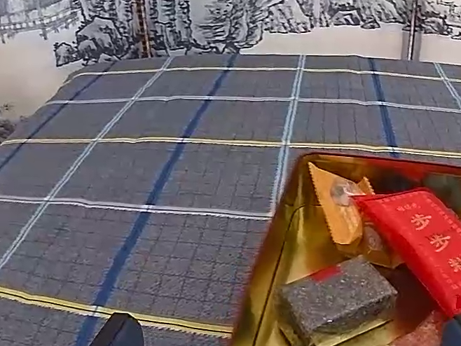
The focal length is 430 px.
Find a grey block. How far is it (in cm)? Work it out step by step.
Position in the image: (338, 304)
Endpoints: (279, 330), (386, 280)
Apparent span = sqrt((386 - 279)^2 + (330 - 280)^2) = 118 px
True span ≈ 6.6 cm
Depth = focal length * true span / apparent span = 430 * 6.6 / 118 = 24.1 cm
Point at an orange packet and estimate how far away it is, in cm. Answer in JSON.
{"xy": [340, 203], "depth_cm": 27.9}
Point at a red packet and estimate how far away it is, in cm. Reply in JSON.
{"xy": [436, 251], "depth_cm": 24.2}
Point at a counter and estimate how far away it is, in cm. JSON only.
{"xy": [155, 244], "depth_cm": 30.4}
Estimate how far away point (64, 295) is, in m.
0.261
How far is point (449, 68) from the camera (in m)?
0.618
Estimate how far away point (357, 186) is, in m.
0.294
